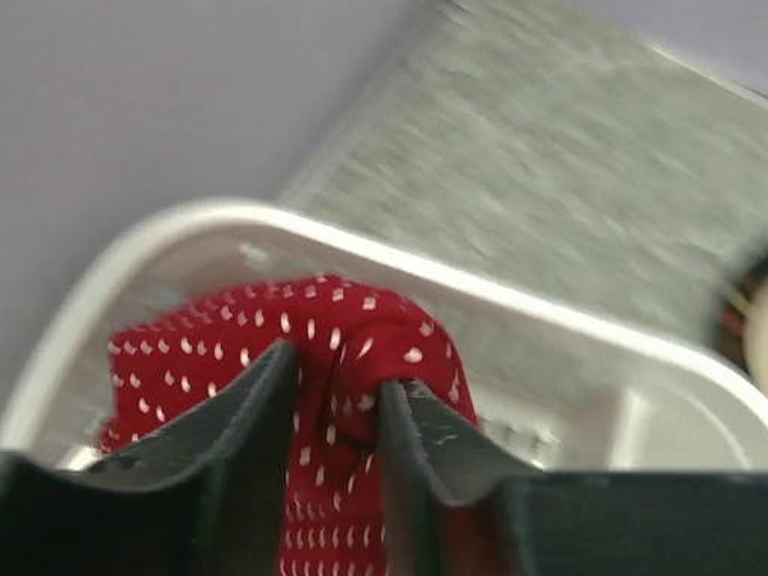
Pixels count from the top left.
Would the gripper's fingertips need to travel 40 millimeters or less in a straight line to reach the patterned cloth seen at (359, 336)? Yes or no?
Yes.
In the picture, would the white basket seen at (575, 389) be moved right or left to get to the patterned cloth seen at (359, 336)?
Left.
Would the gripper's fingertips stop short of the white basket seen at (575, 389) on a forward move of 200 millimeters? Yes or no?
No.
